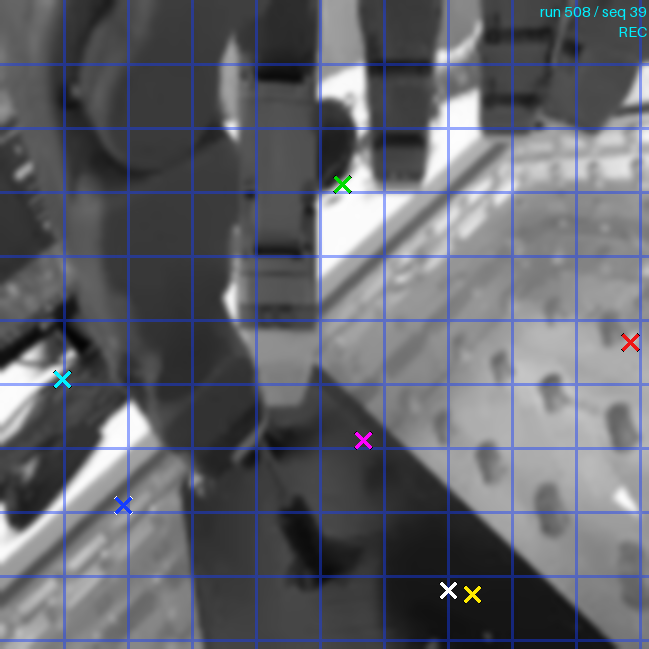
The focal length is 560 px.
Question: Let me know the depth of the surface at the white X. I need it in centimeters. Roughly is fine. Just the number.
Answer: 12

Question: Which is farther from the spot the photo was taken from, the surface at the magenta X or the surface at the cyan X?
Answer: surface at the cyan X

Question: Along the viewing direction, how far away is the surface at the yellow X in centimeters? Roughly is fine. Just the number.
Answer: 11

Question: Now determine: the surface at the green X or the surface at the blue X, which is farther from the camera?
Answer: surface at the green X

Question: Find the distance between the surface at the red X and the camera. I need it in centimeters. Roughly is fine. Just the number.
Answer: 15

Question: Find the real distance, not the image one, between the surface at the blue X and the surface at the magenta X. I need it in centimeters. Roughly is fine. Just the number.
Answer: 16

